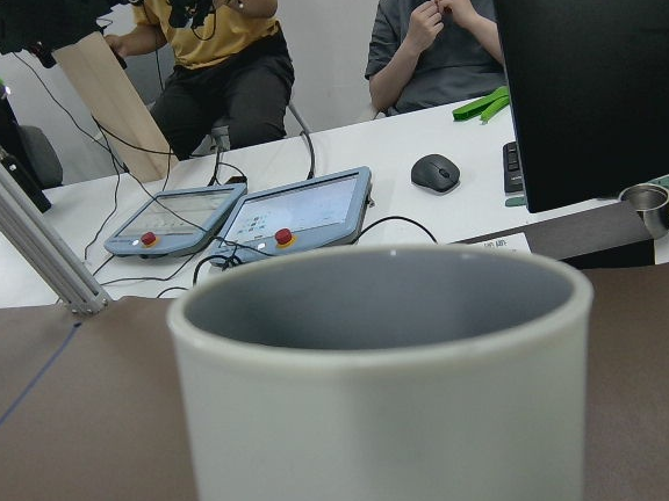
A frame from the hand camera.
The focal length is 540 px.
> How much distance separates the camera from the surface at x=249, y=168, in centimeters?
~133cm
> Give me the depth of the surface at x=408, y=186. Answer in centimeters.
~100cm
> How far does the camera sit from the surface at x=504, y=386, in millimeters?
~89mm
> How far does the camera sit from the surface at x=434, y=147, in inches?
~42in
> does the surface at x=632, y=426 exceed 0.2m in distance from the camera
Yes
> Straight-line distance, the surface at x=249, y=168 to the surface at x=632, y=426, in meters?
~1.08m
